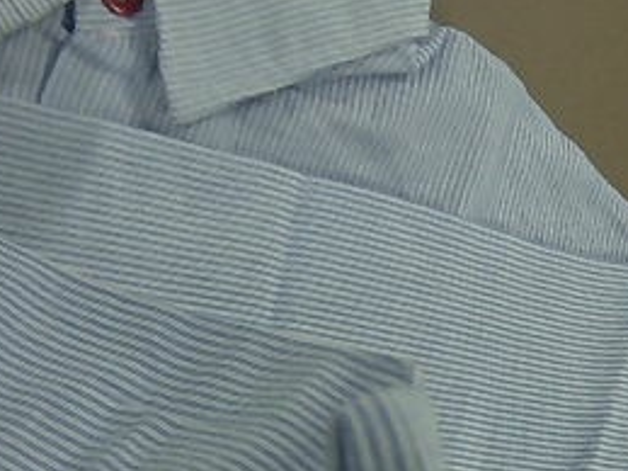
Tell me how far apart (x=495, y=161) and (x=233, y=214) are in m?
0.104

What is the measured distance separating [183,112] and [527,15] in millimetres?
147

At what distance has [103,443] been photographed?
31.5 cm

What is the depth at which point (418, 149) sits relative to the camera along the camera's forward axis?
1.255 feet

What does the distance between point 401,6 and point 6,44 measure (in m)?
0.125

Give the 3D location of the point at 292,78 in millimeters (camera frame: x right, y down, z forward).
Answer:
(-6, -48, 357)

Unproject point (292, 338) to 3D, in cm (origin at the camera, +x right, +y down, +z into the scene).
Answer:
(-0.6, 3.0, 33.4)

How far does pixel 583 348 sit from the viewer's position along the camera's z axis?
402 millimetres

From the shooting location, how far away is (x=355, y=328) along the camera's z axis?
14.17 inches

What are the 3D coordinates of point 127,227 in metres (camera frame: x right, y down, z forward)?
(-0.053, -0.002, 0.331)

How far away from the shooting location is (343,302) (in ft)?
1.180

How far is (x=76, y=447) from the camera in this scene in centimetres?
31.4

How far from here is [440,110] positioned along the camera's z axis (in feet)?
1.260

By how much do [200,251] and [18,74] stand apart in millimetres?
69

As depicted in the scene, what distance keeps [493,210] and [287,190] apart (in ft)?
0.274

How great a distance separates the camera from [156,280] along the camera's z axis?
13.13 inches

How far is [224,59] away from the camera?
1.139 feet
